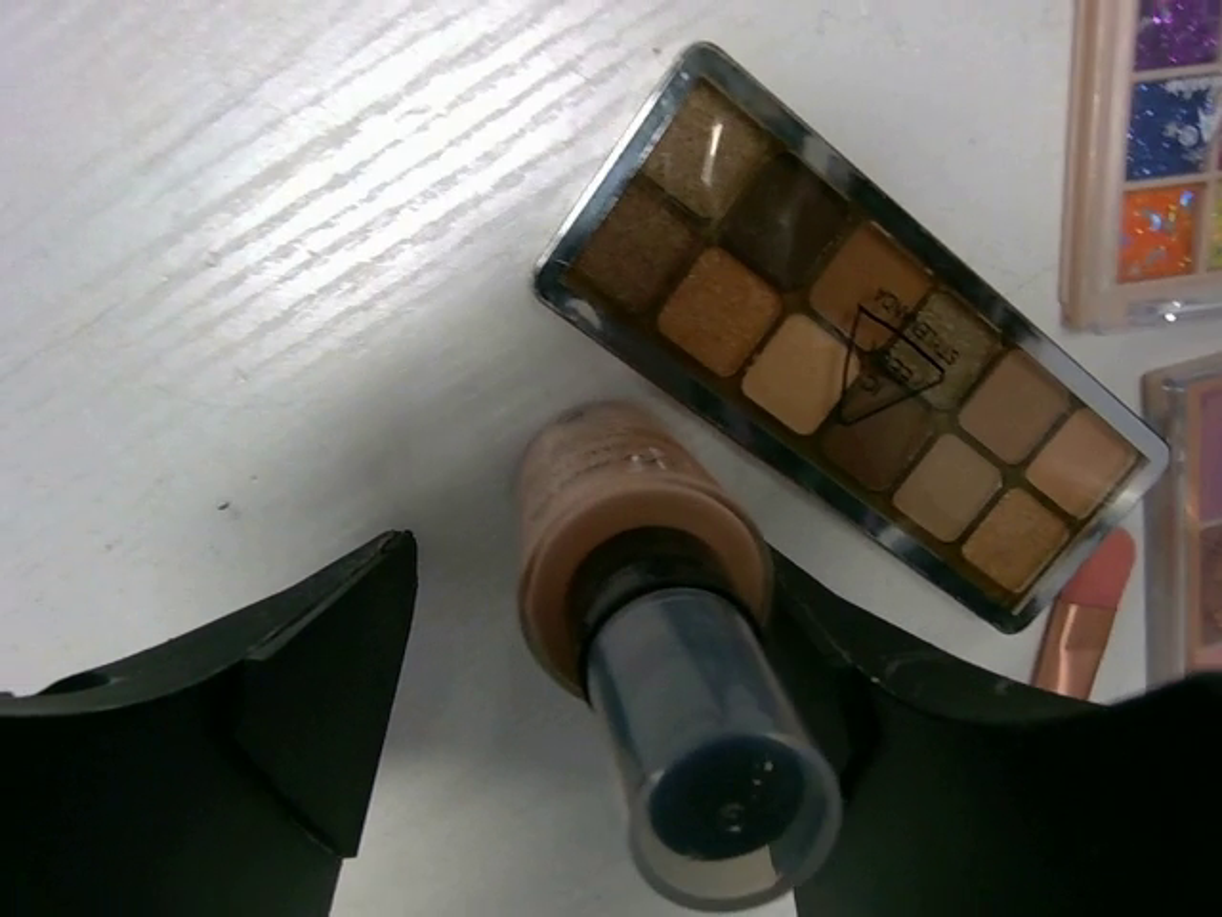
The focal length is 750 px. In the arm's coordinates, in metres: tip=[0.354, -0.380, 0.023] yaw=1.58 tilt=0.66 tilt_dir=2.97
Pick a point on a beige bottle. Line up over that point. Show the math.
Beige bottle: pixel (631, 528)
Spot straight below the gripper: (569, 550)
Error right in the image ≈ 0.004 m
Error up in the image ≈ 0.020 m
Image right, in the arm's axes = (cos(yaw), sin(yaw)) = (cos(1.58), sin(1.58)) = (-0.009, 1.000)
Image up, in the arm's axes = (-sin(yaw), cos(yaw)) = (-1.000, -0.009)
Move = error right × image right + error up × image up = 0.004 × (-0.009, 1.000) + 0.020 × (-1.000, -0.009) = (-0.020, 0.004) m
New position = tip + move = (0.354, -0.380) + (-0.020, 0.004) = (0.334, -0.376) m
Length of the move = √((-0.020)² + 0.004²) = 0.02040 m
Already lined up (within 0.02 m)? 0.02040 ≥ 0.02, so no
